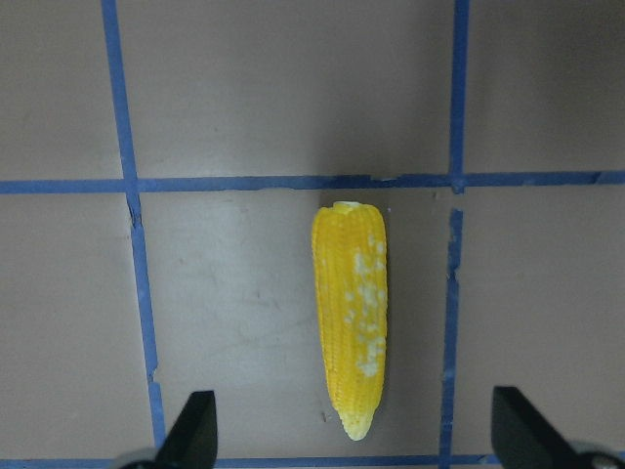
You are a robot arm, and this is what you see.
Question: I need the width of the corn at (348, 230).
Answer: approximately 4.6 cm

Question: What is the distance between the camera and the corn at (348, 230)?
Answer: approximately 29.6 cm

